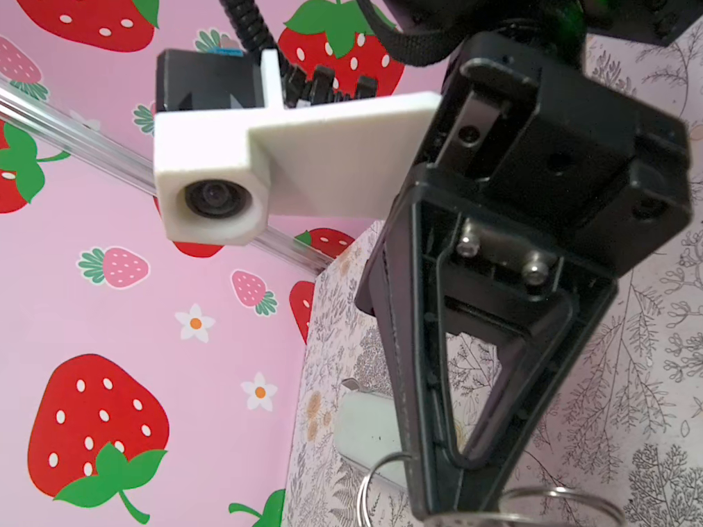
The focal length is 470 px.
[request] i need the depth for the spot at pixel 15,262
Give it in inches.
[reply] 25.5 in
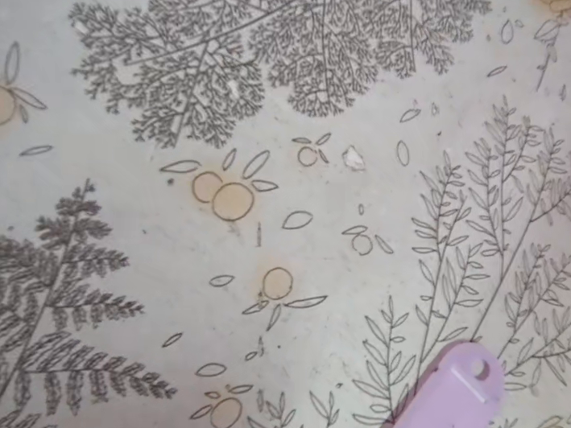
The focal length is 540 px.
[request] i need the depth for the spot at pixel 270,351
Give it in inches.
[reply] 5.8 in
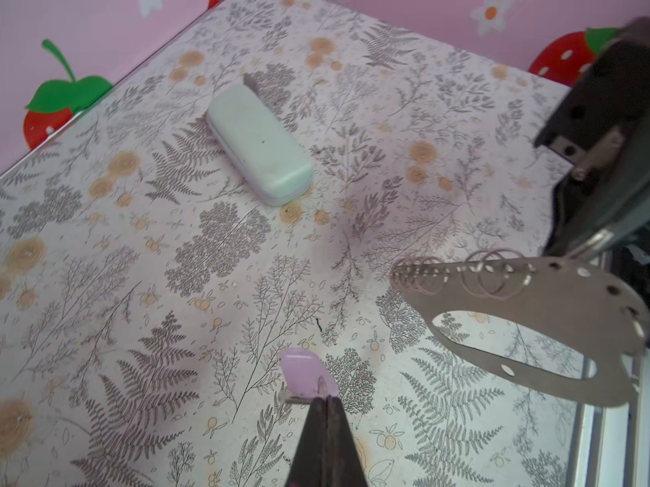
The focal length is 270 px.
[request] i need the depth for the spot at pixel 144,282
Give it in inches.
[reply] 12.1 in
